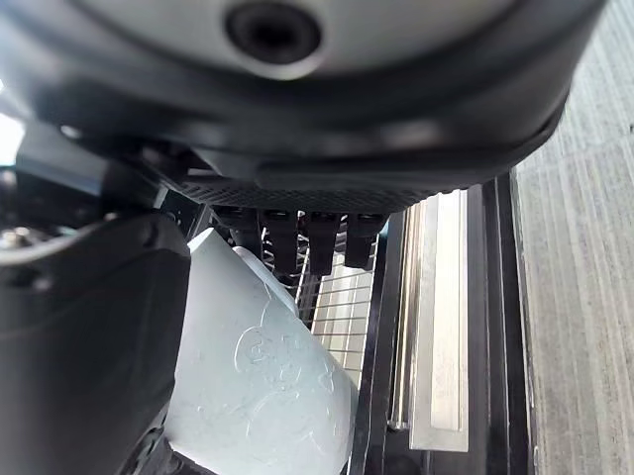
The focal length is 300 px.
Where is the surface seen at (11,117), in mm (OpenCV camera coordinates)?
(-53, -23, 51)

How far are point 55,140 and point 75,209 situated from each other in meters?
0.012

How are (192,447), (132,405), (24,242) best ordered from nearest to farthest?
(24,242) → (132,405) → (192,447)

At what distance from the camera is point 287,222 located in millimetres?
116

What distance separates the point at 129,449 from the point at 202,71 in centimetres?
7.9

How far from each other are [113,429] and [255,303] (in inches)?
2.52

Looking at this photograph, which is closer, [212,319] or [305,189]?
[305,189]

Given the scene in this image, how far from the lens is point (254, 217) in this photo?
11.3 cm

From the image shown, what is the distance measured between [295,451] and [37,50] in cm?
14.8

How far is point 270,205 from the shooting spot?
9.0cm

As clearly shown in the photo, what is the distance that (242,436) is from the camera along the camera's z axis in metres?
0.110

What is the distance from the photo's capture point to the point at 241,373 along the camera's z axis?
11.2 centimetres

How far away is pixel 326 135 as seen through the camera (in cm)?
5.6

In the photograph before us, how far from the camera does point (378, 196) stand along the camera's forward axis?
76mm

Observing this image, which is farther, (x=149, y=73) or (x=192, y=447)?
(x=192, y=447)

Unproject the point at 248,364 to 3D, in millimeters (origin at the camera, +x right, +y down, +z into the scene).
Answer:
(-26, 44, 114)

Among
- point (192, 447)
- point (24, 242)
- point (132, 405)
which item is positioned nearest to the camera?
point (24, 242)

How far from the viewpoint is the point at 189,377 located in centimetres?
9.9

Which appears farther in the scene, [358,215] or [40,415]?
[358,215]

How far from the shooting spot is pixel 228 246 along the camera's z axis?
119 millimetres

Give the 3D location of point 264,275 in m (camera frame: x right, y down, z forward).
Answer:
(-0.023, 0.012, 0.132)

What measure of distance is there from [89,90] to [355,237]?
0.101 meters

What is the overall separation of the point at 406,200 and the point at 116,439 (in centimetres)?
8.7
